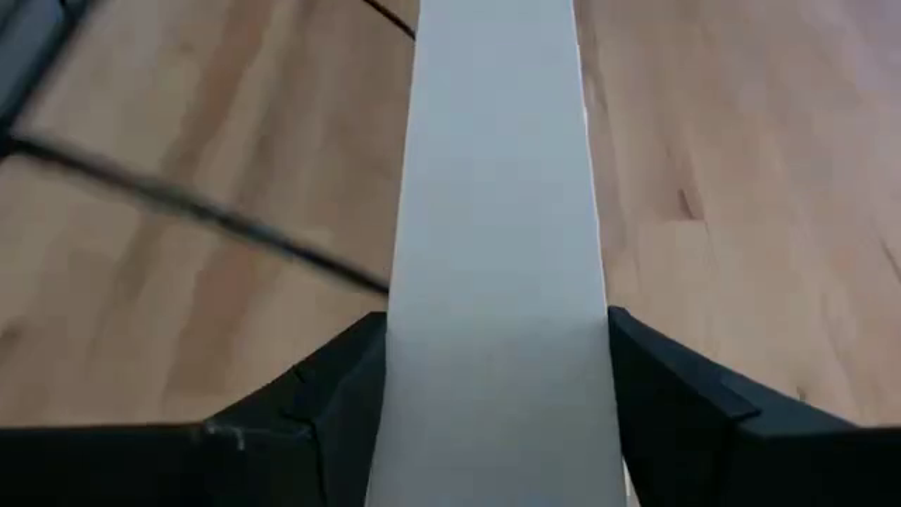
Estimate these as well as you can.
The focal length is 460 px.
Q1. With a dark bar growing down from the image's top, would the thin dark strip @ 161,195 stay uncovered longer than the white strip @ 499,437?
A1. No

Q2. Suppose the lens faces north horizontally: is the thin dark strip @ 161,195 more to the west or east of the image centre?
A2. West

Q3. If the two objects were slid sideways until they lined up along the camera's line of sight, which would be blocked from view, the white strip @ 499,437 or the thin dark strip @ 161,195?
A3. The thin dark strip

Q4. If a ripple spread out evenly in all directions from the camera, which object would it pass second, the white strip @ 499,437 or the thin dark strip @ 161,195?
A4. The thin dark strip

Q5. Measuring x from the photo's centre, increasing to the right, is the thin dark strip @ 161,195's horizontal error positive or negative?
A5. Negative

